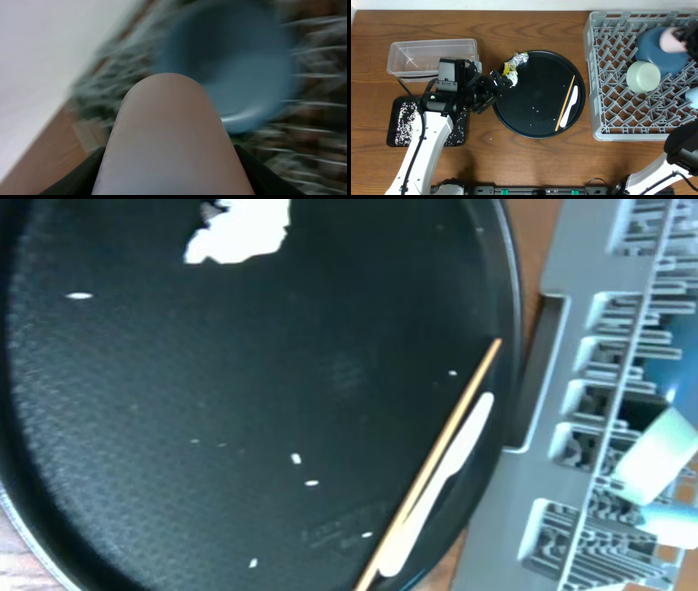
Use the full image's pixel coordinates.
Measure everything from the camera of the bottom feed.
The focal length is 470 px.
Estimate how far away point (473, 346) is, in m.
0.383
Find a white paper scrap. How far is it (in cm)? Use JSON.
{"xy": [240, 228], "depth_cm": 21.7}
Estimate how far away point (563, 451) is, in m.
0.417
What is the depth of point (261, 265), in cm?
24.1
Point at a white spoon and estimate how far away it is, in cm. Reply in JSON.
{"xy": [443, 480], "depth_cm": 39.2}
